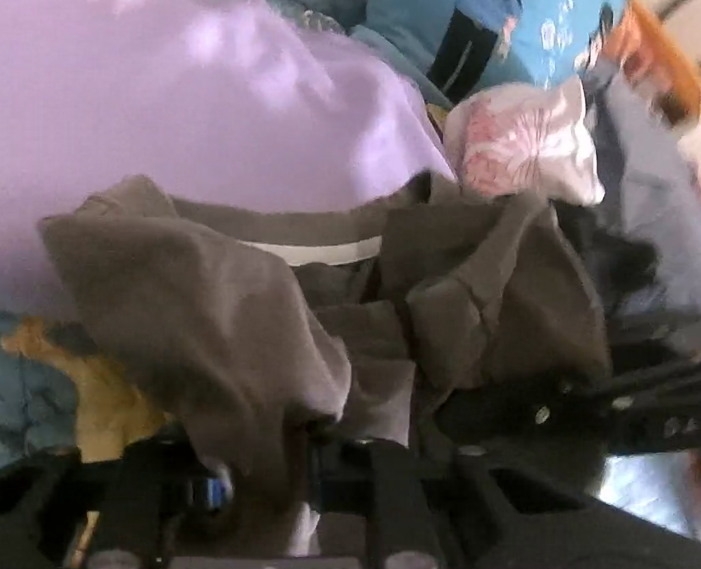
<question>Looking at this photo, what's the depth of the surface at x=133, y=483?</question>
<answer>75 mm</answer>
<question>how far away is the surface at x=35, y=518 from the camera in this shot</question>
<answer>59 mm</answer>
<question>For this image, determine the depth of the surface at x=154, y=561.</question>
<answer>58 mm</answer>
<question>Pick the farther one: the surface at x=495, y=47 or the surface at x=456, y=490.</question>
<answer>The surface at x=495, y=47</answer>
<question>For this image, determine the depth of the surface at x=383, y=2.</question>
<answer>456 mm</answer>
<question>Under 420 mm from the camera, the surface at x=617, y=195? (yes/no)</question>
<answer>No</answer>
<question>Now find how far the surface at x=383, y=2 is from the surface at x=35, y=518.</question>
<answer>512 mm</answer>
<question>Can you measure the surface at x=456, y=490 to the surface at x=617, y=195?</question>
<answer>680 mm</answer>
